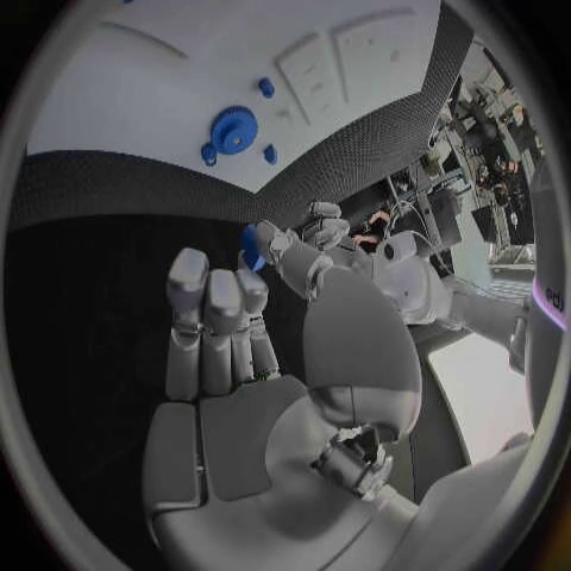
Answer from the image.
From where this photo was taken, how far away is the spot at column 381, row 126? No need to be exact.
The depth is 24 centimeters.
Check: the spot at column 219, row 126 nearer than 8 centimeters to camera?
no
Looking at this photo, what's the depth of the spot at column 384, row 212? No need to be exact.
Close to 130 centimeters.
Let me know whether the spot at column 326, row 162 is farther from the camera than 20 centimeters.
yes
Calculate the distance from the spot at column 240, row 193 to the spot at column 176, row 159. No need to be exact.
About 17 centimeters apart.
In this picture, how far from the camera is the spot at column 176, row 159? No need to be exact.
It's 16 centimeters away.
